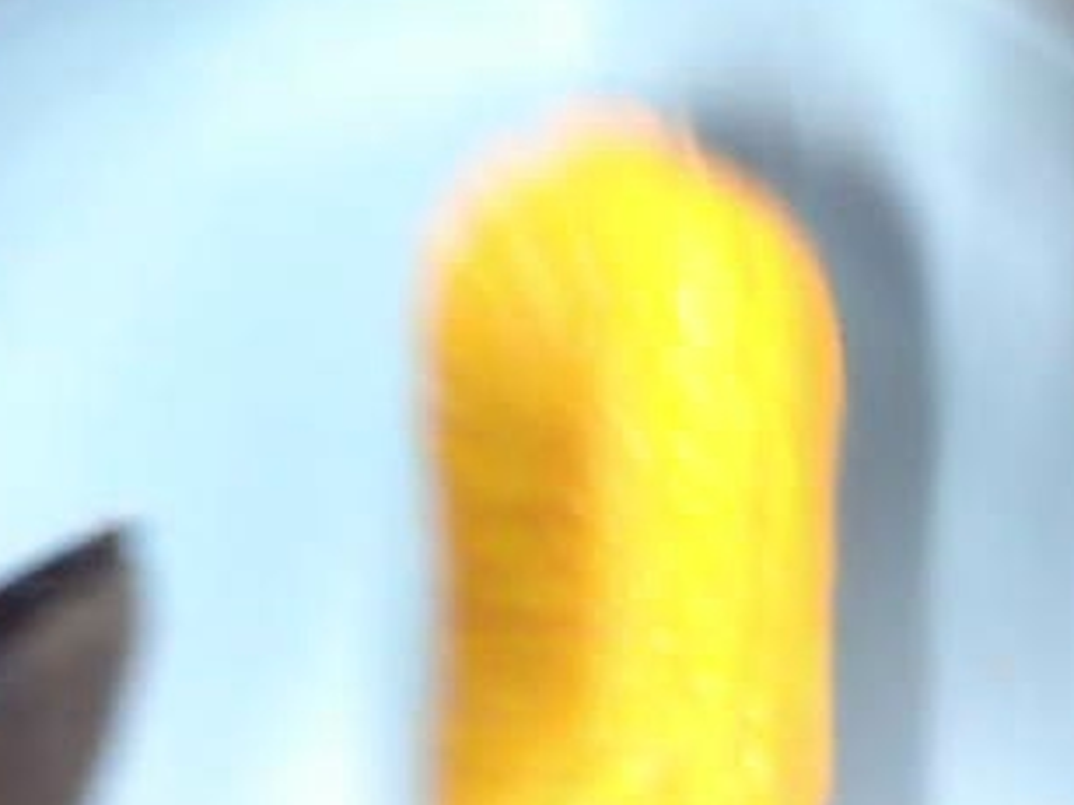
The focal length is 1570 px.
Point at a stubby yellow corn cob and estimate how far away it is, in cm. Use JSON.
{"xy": [634, 334], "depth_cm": 14.3}
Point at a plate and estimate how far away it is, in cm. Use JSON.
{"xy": [36, 253], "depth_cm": 18.5}
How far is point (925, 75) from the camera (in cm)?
16.9
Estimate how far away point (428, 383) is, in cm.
15.2
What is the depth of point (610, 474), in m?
0.142
